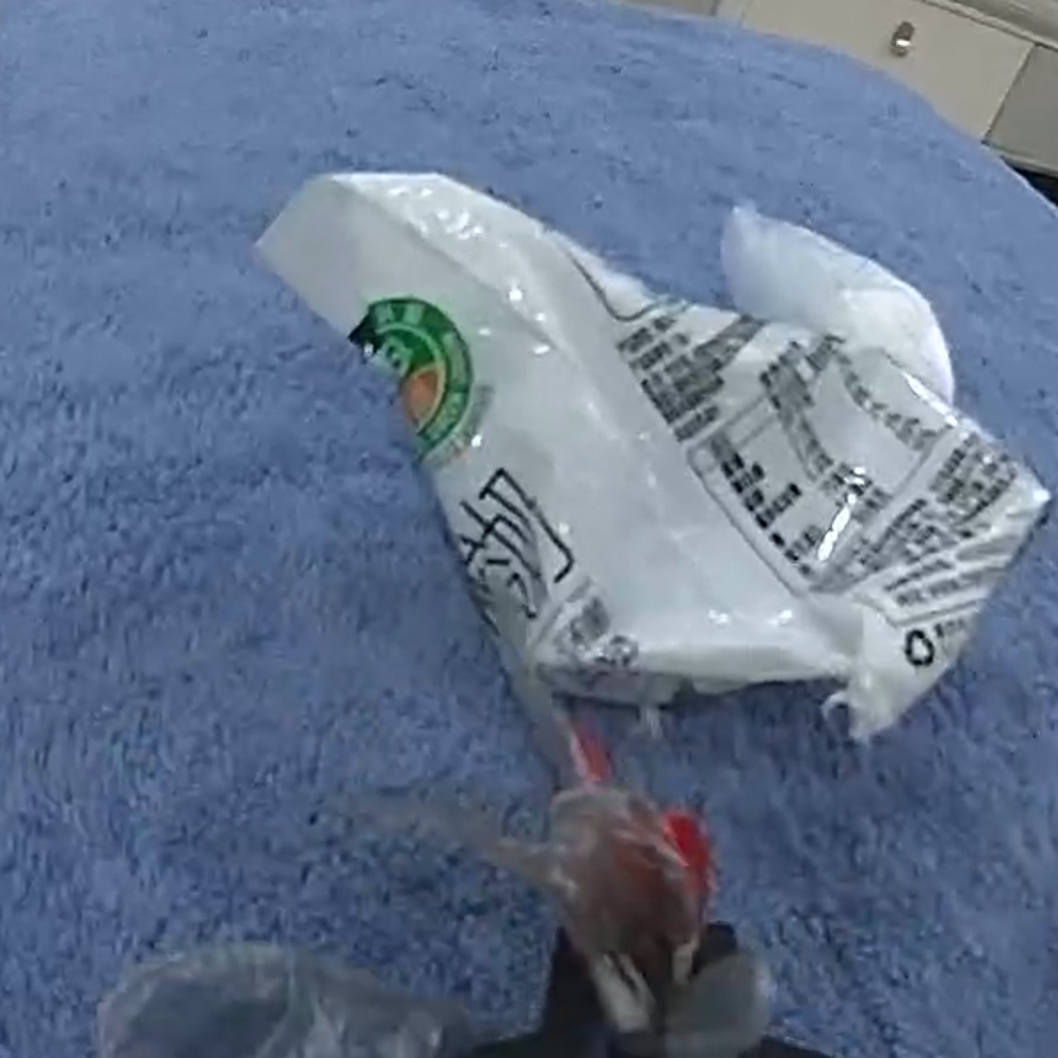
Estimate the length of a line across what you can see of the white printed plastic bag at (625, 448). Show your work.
Actual span ~ 5.8 cm
Opposite edges: (537, 678), (684, 299)
Span in pixels = sqrt((684 - 537)**2 + (678 - 299)**2) = 407 px
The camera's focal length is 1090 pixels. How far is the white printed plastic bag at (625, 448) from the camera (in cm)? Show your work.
Distance from the camera = focal length * actual span / span in pixels = 1090 * 5.8 / 407 = 15.5 cm
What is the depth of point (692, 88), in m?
0.356
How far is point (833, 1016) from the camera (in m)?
0.146
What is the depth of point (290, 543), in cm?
16.8
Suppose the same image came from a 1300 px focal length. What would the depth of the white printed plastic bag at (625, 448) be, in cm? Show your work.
Distance from the camera = focal length * actual span / span in pixels = 1300 * 5.8 / 407 = 18.5 cm
